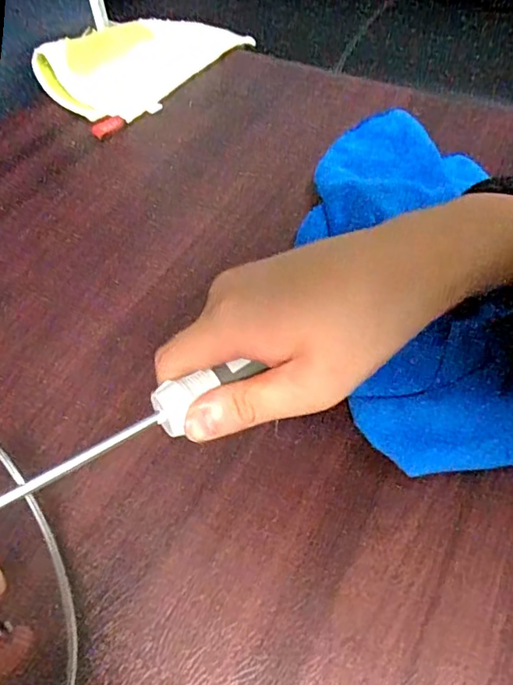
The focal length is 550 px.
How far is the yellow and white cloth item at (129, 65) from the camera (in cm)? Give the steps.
Edges: (47, 92), (253, 38)
Physical size: about 23.9 cm
Apparent size = sqrt((253 - 47)^2 + (92 - 38)^2) = 213 px
Distance from the camera = focal length * physical size / apparent size = 550 * 23.9 / 213 = 61.7 cm
